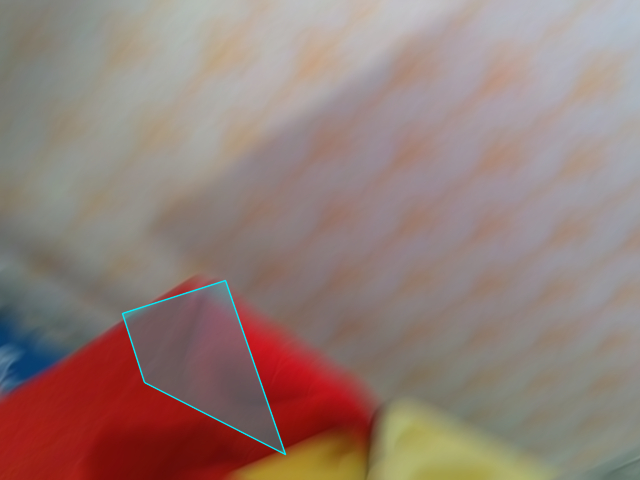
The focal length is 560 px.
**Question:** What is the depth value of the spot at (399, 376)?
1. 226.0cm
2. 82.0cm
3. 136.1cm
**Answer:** 2.

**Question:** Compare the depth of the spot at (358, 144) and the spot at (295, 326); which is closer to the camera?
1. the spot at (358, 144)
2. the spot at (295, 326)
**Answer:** 1.

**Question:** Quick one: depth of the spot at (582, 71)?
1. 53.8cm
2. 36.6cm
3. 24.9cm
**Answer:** 1.

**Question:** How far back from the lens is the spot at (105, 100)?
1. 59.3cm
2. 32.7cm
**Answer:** 1.

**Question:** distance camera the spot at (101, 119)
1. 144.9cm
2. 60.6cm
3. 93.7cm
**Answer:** 2.

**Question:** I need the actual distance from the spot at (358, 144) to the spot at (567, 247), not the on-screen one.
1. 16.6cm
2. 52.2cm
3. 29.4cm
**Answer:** 3.

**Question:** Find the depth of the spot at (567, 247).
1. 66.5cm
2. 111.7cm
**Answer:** 1.

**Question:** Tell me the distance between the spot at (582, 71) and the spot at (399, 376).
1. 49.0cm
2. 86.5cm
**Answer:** 1.

